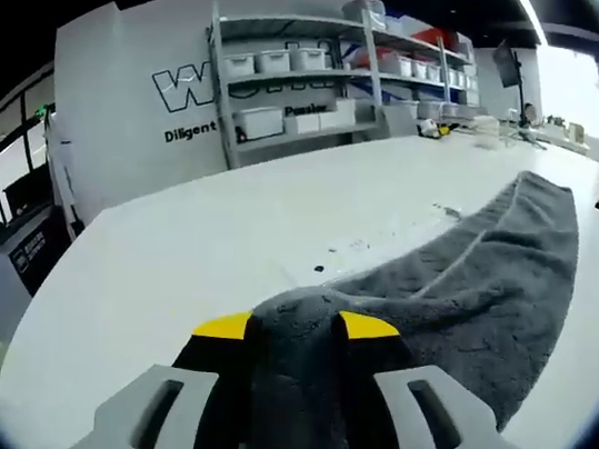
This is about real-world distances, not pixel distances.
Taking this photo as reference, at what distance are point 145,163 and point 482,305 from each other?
248.1 cm

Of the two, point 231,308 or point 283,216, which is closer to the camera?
point 231,308

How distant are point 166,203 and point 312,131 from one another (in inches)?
68.11

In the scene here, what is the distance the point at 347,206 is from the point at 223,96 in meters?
1.586

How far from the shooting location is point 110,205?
5.779ft

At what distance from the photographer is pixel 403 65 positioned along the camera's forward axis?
2.132 meters

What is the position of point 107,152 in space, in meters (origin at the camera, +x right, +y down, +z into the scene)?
(-1.830, -0.655, 1.613)

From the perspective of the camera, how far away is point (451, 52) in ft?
7.619

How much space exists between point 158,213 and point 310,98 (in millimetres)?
2469

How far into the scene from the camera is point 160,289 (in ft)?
0.772

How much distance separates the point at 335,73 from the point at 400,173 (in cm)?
180.6

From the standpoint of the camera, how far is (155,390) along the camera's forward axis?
4.9 cm

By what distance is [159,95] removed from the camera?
1.735m

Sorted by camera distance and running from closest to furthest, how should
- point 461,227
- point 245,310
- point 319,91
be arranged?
point 245,310
point 461,227
point 319,91

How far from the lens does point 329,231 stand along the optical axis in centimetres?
31.1

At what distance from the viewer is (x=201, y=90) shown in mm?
1917

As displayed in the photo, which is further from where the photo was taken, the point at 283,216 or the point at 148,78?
the point at 148,78

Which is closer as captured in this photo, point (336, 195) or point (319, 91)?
point (336, 195)

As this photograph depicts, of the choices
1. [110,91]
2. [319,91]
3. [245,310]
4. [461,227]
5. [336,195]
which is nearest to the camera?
[245,310]

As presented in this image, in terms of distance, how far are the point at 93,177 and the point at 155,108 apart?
2.979ft

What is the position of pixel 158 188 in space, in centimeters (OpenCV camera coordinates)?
(-139.8, -34.3, 202.2)

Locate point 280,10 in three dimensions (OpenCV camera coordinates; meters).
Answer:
(-0.197, -2.415, 1.845)

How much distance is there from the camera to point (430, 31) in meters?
2.712
